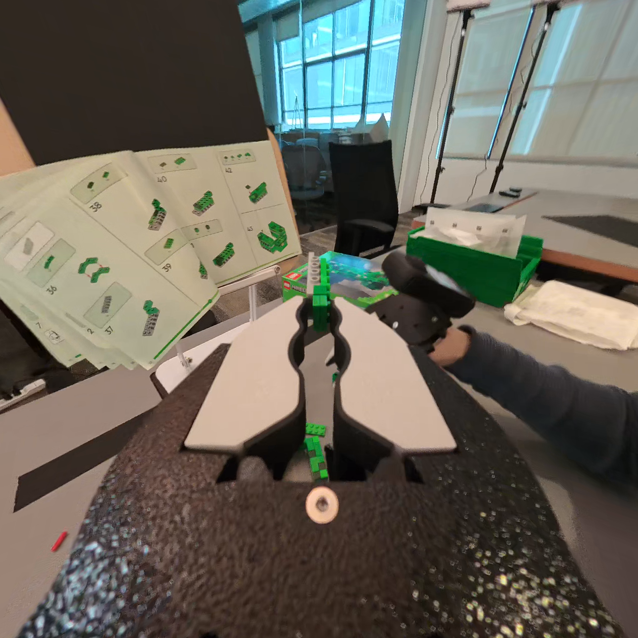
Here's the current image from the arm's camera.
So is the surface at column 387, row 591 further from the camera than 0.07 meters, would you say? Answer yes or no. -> no
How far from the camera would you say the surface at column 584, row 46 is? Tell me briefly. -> Roughly 2.68 meters.
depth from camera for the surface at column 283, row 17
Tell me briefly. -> Roughly 4.55 meters from the viewpoint.
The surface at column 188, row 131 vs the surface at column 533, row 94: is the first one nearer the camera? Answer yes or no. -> yes
